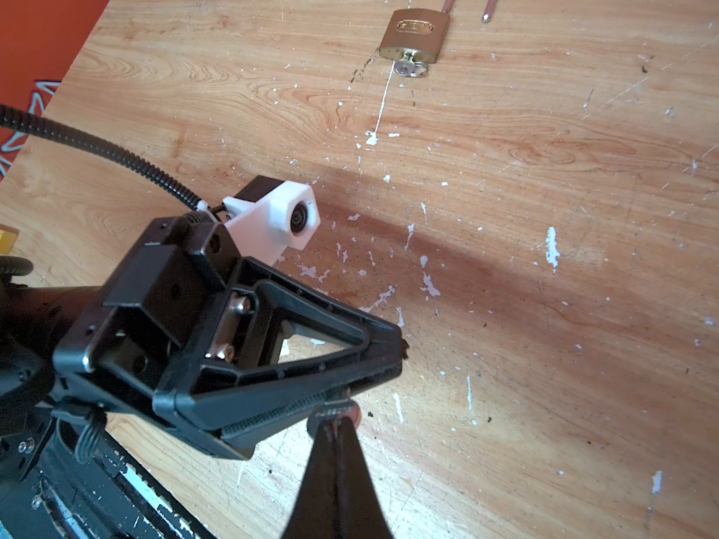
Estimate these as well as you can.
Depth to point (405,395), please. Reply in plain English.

The depth is 233mm.

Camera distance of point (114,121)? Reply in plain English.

Depth: 398mm.

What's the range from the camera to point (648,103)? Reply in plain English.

I'd estimate 245mm.

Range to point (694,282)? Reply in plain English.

Maybe 213mm.

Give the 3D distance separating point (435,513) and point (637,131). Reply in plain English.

296mm

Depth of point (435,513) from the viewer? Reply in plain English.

Roughly 211mm.

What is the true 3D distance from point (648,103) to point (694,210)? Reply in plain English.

About 84mm.

